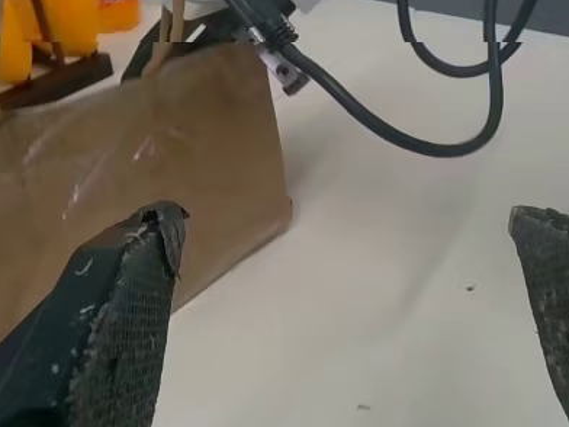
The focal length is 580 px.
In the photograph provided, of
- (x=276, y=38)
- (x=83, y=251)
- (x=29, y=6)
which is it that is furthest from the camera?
(x=29, y=6)

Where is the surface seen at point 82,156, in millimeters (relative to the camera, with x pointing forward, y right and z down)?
(237, -84, -24)

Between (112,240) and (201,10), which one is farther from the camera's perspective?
(201,10)

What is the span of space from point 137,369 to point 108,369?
1.0cm

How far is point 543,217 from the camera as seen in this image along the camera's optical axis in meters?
0.093

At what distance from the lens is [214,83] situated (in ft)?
0.895

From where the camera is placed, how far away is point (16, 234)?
227 millimetres

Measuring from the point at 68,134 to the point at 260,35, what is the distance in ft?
0.285

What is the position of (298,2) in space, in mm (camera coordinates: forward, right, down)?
(263, 6, -99)

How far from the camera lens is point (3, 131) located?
0.698 feet

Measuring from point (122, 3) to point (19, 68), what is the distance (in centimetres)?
19.1

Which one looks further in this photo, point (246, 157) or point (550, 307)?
point (246, 157)

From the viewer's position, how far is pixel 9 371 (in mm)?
62

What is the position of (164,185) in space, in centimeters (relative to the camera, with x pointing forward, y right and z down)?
(27.0, -5.6, -1.3)

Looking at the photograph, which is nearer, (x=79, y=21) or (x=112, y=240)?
(x=112, y=240)

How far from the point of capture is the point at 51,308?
69 millimetres

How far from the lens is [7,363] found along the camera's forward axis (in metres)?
0.063

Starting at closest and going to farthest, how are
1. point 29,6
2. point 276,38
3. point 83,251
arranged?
point 83,251
point 276,38
point 29,6

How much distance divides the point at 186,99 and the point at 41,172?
0.240ft

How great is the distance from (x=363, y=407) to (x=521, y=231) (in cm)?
17.1

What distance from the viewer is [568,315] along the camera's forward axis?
0.083 metres

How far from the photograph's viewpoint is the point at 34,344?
0.065 m
